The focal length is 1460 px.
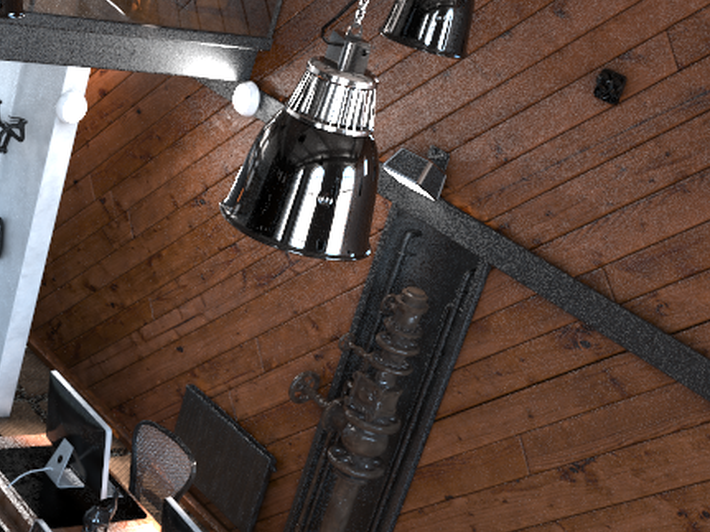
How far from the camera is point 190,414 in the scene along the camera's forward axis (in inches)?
394

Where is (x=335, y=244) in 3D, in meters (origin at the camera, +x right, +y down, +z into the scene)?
(-0.06, -0.06, 4.05)

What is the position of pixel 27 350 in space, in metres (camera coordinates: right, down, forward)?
(-2.65, 0.67, 11.64)

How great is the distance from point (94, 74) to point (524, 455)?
4.87 metres

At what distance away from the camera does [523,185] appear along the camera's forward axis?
7.98 meters

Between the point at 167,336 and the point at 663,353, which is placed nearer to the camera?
the point at 663,353

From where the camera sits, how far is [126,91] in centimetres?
1072

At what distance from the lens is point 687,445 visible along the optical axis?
23.7 ft

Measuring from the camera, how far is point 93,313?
11.1 meters

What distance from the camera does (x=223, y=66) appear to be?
9.48 m

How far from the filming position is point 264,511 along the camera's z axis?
377 inches

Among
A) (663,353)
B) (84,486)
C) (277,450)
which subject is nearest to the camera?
(663,353)

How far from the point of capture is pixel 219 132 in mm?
9901

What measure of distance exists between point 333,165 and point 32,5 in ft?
15.7

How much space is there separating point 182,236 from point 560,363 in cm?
341

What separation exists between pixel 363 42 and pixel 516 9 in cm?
415

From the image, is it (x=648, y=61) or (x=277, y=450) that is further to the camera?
(x=277, y=450)

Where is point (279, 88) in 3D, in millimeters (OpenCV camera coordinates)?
(-489, -1134, 9443)

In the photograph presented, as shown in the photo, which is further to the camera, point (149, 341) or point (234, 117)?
point (149, 341)

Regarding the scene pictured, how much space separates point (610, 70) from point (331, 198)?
387 centimetres

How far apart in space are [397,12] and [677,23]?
1353 millimetres

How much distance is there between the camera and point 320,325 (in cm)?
916

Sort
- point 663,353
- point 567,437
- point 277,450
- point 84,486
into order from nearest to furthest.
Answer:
point 663,353 < point 567,437 < point 84,486 < point 277,450
